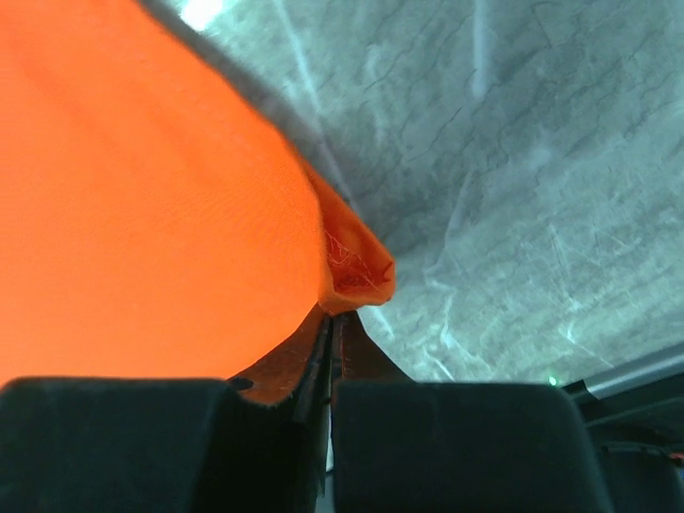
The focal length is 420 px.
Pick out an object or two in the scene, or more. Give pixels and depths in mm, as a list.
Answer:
- orange shirt (160,214): 140 mm

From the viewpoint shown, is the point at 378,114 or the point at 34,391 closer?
the point at 34,391

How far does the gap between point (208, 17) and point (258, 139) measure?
0.032m

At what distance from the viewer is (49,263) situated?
15.9 cm

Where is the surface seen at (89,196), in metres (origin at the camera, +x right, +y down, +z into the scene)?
(-0.086, -0.019, 0.136)

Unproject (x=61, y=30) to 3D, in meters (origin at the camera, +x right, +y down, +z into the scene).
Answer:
(-0.071, -0.055, 0.103)

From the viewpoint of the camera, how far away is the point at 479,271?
0.486ft

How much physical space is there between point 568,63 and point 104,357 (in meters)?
0.217

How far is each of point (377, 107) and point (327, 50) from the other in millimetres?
19

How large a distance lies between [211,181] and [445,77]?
0.074 metres

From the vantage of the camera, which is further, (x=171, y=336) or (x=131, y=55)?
(x=171, y=336)

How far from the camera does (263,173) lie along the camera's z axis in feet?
0.413

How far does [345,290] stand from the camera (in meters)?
0.138

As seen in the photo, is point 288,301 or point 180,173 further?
point 288,301

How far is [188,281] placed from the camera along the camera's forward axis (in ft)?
0.524

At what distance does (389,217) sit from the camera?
0.135 m

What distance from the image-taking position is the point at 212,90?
111mm

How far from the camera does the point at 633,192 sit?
0.123 meters
